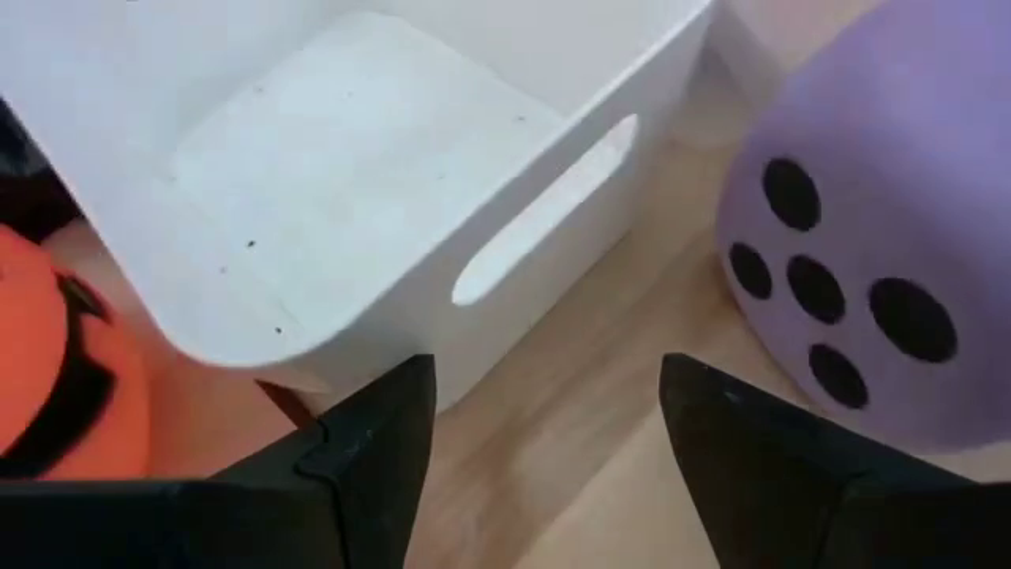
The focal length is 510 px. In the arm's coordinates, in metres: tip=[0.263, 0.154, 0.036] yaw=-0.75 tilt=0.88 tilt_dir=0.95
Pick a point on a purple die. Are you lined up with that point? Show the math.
Purple die: at (864, 220)
Where the gripper would land if it went straight down: (569, 432)
Error right in the picture ≈ 0.059 m
Error up in the picture ≈ 0.018 m
Picture right, in the arm's axes = (cos(yaw), sin(yaw)) = (cos(-0.75), sin(-0.75)) = (0.732, -0.682)
Picture up, in the arm's axes = (-sin(yaw), cos(yaw)) = (0.682, 0.732)
Move = error right · picture right + error up · picture up = 0.059 · (0.732, -0.682) + 0.018 · (0.682, 0.732) = (0.055, -0.027) m
Target = tip + move = (0.263, 0.154) + (0.055, -0.027) = (0.318, 0.127) m
Distance to move = √(0.055² + (-0.027)²) = 0.061 m
Lined up (within 0.02 m)? 0.061 ≥ 0.02, so no
